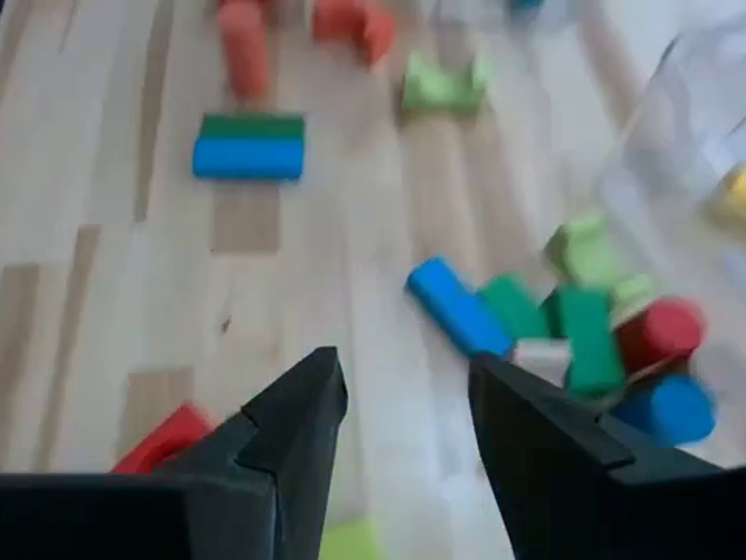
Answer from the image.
> Poking the green bar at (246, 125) so it drifts toward the green block at (504, 294): right or left side, as the camera sees it?
Left.
> Splitting the image with a vertical line between the red block at (659, 336) and the green bar, is the red block at (659, 336) in the left or right part?
Right.
> Exchanging the red block at (659, 336) with the green block at (504, 294), does the red block at (659, 336) travel toward the image's right or left side?
Left.
